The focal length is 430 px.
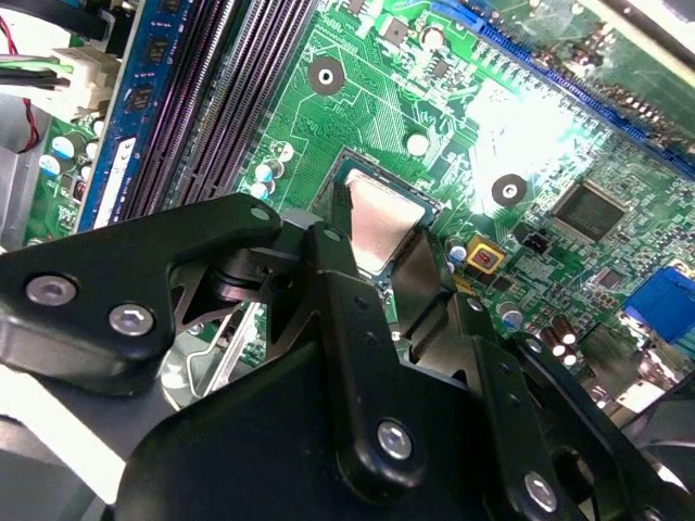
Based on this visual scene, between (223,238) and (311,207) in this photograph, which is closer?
(223,238)

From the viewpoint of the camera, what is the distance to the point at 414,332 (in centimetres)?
13.3

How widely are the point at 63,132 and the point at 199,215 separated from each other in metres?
0.099

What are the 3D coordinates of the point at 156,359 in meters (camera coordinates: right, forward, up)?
(-0.029, 0.064, -0.015)

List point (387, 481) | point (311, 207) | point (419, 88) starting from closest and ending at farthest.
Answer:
point (387, 481) → point (419, 88) → point (311, 207)

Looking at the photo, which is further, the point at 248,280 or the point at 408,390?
the point at 248,280

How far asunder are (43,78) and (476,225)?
146 millimetres

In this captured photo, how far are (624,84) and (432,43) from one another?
2.13 inches

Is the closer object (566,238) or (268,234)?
(268,234)

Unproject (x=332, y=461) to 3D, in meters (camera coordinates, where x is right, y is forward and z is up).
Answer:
(-0.002, 0.062, -0.030)

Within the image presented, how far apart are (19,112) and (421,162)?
0.505ft

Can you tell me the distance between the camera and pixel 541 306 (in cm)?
17.3

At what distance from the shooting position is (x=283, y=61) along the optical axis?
140mm

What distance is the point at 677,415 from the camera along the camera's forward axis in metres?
0.121

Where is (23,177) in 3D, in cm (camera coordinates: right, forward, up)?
(-13.2, 17.3, 3.3)

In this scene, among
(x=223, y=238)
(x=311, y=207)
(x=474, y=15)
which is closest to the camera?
(x=223, y=238)

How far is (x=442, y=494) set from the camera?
6.6 centimetres

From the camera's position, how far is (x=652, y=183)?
5.84 inches

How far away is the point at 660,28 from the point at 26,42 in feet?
0.579

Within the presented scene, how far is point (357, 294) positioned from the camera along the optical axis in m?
0.092

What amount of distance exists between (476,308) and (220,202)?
74 millimetres

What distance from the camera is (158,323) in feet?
0.221

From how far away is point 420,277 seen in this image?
14.0cm
